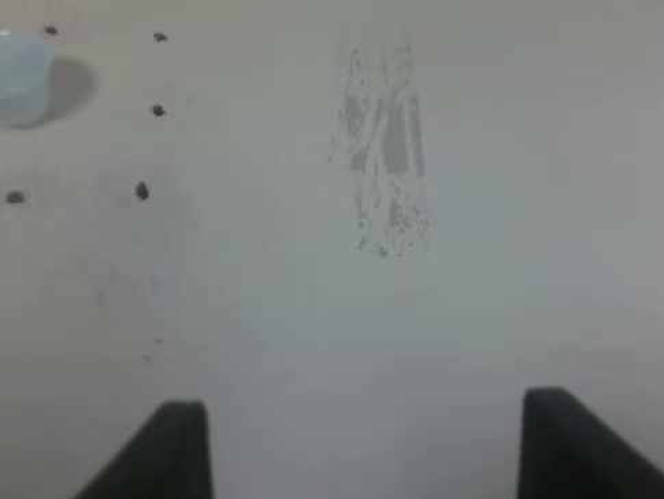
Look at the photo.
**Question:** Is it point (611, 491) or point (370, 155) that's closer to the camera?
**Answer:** point (611, 491)

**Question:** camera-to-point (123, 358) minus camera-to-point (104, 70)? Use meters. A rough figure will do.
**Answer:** -0.12 m

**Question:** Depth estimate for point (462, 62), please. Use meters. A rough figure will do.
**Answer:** 0.53 m

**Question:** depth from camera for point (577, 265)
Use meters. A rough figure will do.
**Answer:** 0.44 m

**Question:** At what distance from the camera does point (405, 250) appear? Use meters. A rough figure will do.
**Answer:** 0.44 m

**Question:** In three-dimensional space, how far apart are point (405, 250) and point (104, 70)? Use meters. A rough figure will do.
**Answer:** 0.24 m

